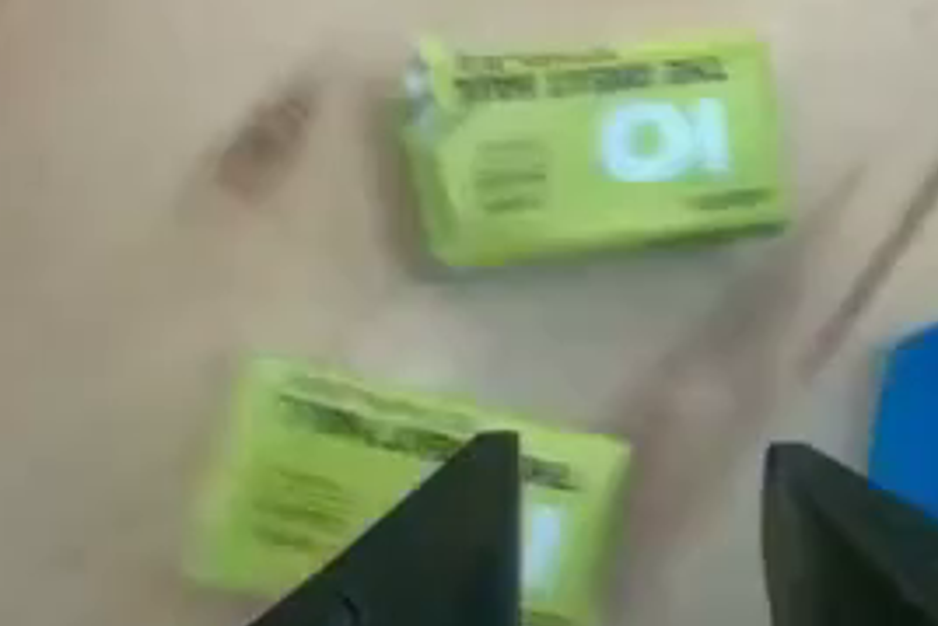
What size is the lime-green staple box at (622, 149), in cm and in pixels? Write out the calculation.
Real span ≈ 6.7 cm
Edges: (407, 152), (782, 148)
Span in pixels = √((782 - 407)² + (152 - 148)²) = 375 px
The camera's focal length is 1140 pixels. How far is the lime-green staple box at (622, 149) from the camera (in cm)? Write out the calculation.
Depth = focal length · real span / span in pixels = 1140 · 6.7 / 375 = 20.4 cm
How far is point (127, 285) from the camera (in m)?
0.180
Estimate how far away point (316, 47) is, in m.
0.194
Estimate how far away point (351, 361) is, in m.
0.191
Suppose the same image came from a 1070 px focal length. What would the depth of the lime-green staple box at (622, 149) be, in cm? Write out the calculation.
Depth = focal length · real span / span in pixels = 1070 · 6.7 / 375 = 19.1 cm
